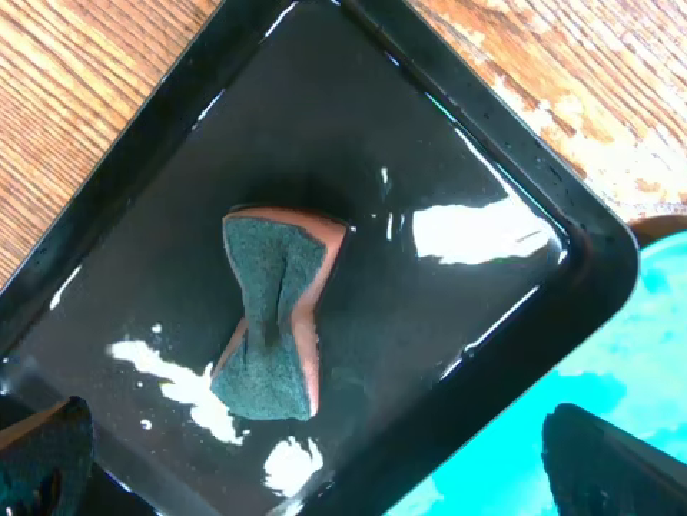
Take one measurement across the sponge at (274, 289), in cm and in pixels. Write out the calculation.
Real size ≈ 9.6 cm
Endpoints: (254, 419), (287, 209)
Size in pixels = √((287 − 254)² + (419 − 209)²) = 213 px
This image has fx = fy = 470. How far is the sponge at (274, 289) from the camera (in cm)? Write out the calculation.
Depth = focal length × real size / size in pixels = 470 × 9.6 / 213 = 21.2 cm
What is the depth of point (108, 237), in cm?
22.3
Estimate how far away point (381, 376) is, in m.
0.233
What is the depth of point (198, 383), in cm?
23.9
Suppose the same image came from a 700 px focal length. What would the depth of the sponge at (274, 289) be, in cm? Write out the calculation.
Depth = focal length × real size / size in pixels = 700 × 9.6 / 213 = 31.5 cm
